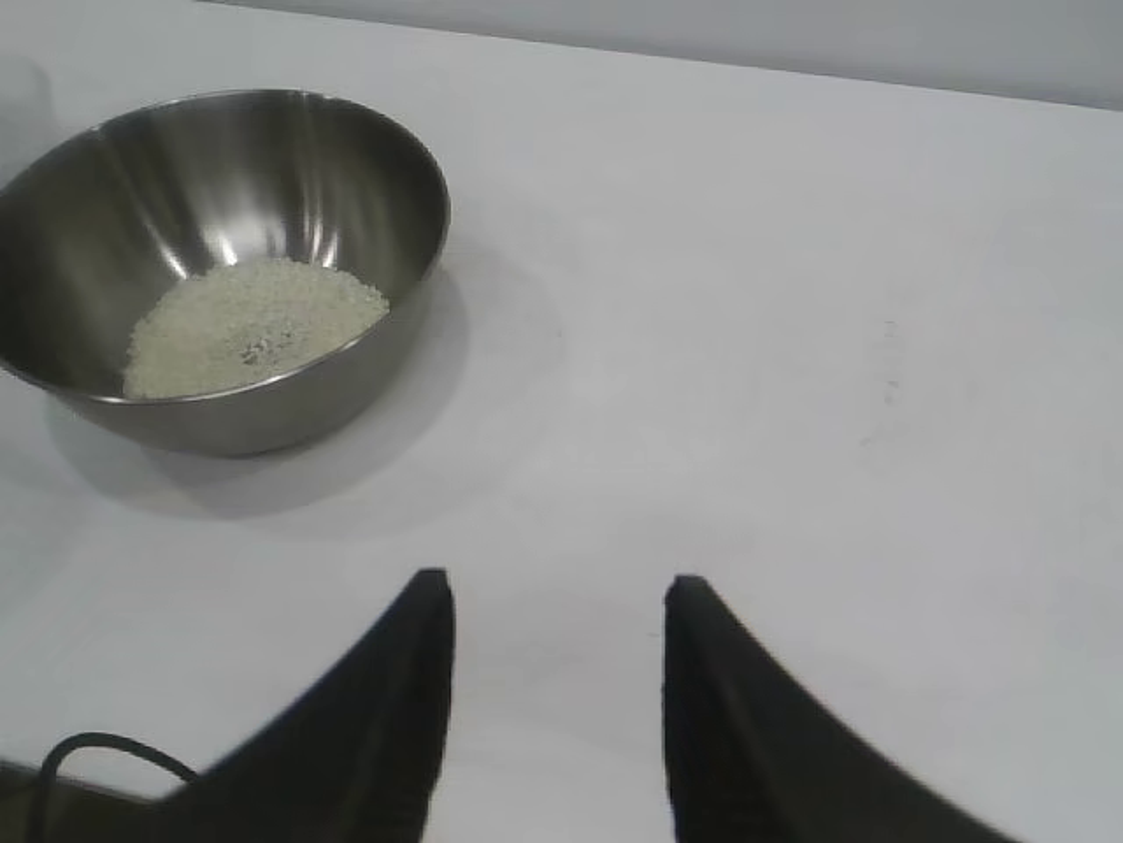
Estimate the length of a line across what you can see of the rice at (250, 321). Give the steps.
Actual size ≈ 12.4 cm
Endpoints: (128, 352), (378, 289)
Apparent size = sqrt((378 - 128)^2 + (352 - 289)^2) = 258 px
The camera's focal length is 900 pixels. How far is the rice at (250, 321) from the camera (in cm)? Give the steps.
Depth = focal length * actual size / apparent size = 900 * 12.4 / 258 = 43.3 cm
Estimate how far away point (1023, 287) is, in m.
0.482
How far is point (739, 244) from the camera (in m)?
0.506
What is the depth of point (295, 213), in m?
0.489
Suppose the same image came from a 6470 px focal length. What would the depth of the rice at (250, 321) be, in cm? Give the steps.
Depth = focal length * actual size / apparent size = 6470 * 12.4 / 258 = 311.0 cm
